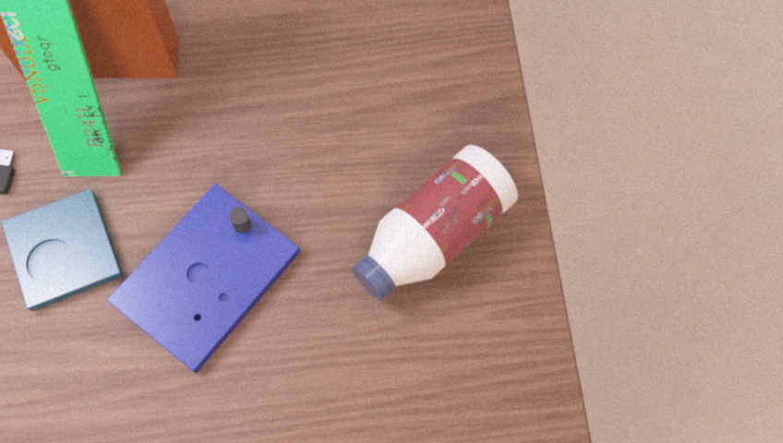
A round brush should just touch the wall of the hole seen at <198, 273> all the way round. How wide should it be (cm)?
Roughly 1.6 cm

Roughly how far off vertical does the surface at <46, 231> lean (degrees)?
Roughly 90 degrees

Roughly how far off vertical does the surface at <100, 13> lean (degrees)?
Roughly 0 degrees

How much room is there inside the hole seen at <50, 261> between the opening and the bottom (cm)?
Roughly 0.4 cm

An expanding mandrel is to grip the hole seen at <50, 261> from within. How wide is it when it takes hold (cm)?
Roughly 3.2 cm

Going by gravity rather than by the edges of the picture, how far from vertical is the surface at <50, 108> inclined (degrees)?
Roughly 23 degrees

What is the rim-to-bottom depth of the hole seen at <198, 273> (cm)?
Roughly 0.4 cm

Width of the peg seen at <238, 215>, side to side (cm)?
Roughly 1.3 cm

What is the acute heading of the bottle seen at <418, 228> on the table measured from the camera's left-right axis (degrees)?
Roughly 43 degrees

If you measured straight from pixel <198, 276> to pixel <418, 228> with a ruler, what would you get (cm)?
Roughly 15.8 cm

